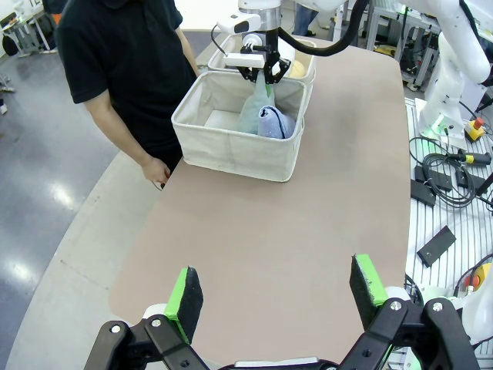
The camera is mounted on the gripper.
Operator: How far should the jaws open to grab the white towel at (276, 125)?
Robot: Somewhere near 5.7 cm.
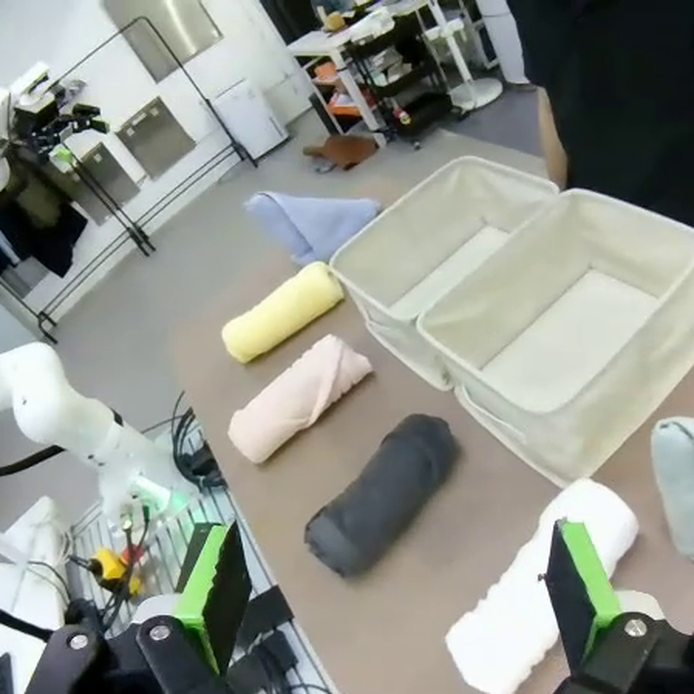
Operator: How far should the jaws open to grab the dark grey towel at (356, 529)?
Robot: Somewhere near 7.7 cm.
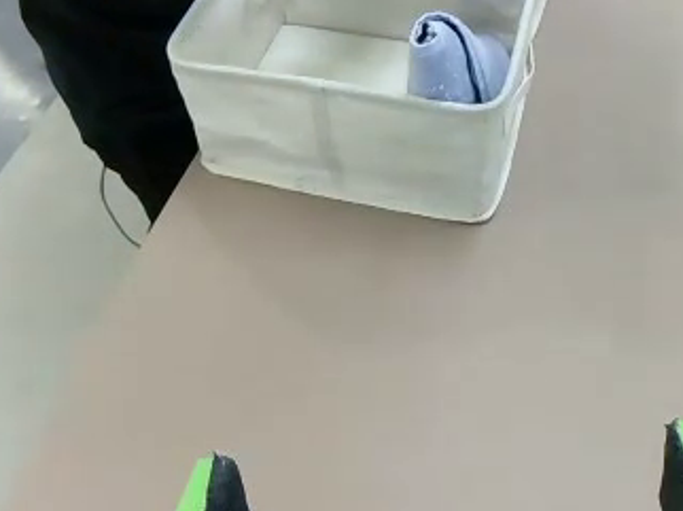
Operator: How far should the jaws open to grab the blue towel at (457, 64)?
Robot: Somewhere near 5.9 cm.
